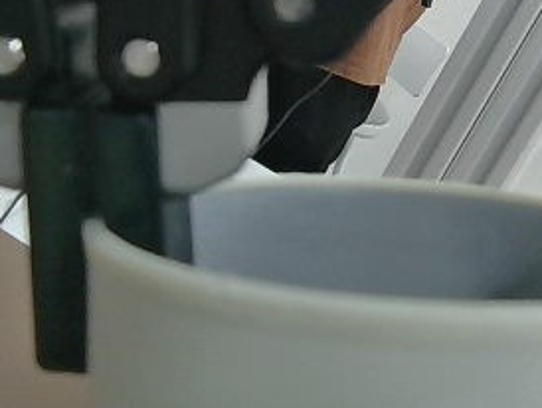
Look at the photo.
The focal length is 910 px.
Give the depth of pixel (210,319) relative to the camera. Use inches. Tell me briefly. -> Looks like 3.6 in.
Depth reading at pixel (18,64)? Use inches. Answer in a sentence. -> Its depth is about 4.3 in.
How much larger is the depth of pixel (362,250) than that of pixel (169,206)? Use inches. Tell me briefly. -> Around 1.9 in deeper.
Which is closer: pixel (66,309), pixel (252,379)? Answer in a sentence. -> Pixel (252,379) is closer.
